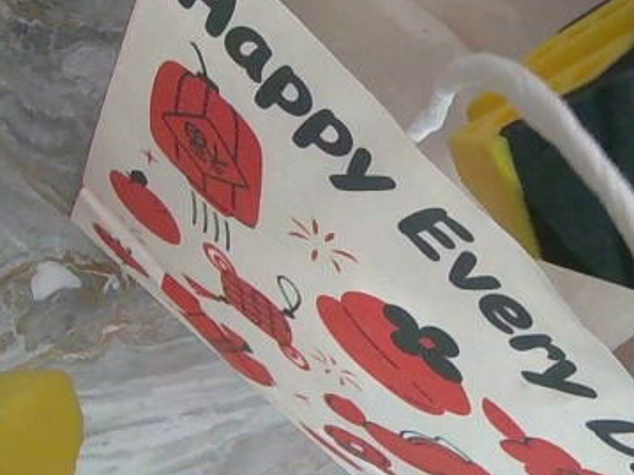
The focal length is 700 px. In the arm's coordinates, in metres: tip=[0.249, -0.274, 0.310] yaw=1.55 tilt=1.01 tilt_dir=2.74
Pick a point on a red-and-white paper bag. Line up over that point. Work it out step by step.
Red-and-white paper bag: pixel (318, 256)
Spot straight below the gripper: (105, 465)
Offset right in the picture ≈ 0.023 m
Offset up in the picture ≈ 0.051 m
Picture right, in the arm's axes = (cos(yaw), sin(yaw)) = (cos(1.55), sin(1.55)) = (0.021, 1.000)
Picture up, in the arm's axes = (-sin(yaw), cos(yaw)) = (-1.000, 0.021)
Move = offset right * picture right + offset up * picture up = 0.023 * (0.021, 1.000) + 0.051 * (-1.000, 0.021) = (-0.051, 0.024) m
Goal = tip + move = (0.249, -0.274) + (-0.051, 0.024) = (0.198, -0.250) m
Distance to move = sqrt((-0.051)^2 + 0.024^2) = 0.056 m
Lined up to begin with (within 0.02 m)? 0.056 >= 0.02, so no
